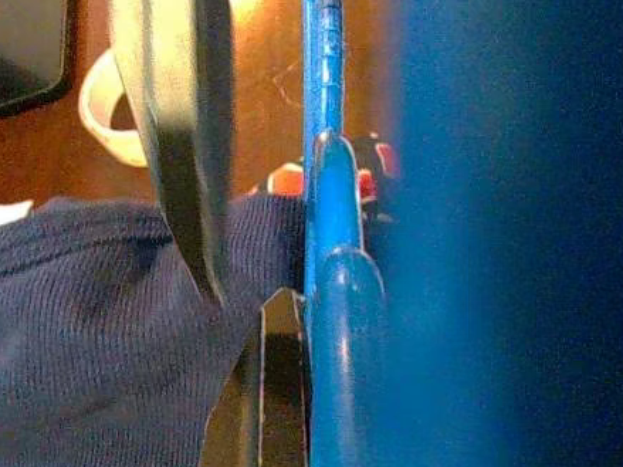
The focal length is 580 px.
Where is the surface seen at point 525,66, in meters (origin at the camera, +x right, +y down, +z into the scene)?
(0.020, -0.016, 0.055)

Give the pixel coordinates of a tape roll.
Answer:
(101, 119)

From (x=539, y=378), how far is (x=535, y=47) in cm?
3.3

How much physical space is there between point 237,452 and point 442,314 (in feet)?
0.10

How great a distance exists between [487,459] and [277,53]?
34.1 centimetres

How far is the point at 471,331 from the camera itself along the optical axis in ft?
0.22

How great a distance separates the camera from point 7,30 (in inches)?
17.43

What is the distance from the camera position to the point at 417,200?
6.6cm

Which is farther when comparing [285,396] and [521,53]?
[285,396]

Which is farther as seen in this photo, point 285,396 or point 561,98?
point 285,396

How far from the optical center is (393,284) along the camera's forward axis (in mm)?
70

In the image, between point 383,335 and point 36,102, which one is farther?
point 36,102

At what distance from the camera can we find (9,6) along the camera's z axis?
45.6 centimetres

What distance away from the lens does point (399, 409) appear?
63 millimetres

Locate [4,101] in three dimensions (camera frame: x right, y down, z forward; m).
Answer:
(-0.223, -0.096, 0.403)

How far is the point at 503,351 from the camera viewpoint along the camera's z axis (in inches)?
2.52

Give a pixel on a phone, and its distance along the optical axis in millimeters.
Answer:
[31,27], 433 millimeters

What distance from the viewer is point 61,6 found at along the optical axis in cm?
43.2

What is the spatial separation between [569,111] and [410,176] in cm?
1.8
